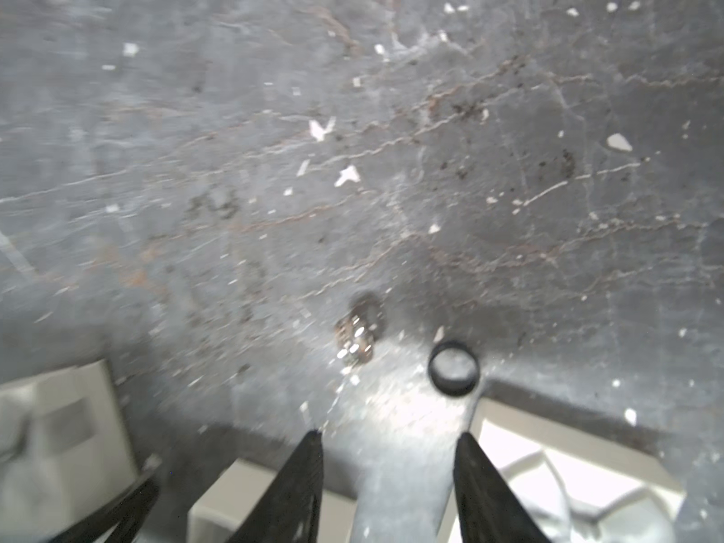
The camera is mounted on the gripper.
In this picture, the lid at column 561, row 469 is left of the gripper or right?
Answer: right
